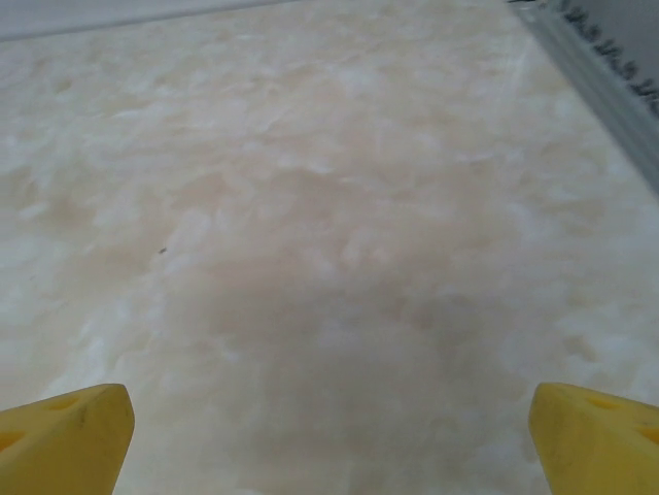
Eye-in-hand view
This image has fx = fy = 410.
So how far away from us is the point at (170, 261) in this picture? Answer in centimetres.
The point at (170, 261) sits about 21.8 centimetres away.
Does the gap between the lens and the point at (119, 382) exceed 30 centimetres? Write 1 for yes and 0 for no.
0
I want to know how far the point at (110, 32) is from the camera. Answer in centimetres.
Around 36.2 centimetres.
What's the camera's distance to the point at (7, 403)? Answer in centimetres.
I'd estimate 18.1 centimetres.
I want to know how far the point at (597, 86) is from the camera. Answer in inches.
11.8 inches from the camera.
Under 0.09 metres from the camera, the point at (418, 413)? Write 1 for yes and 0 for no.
0
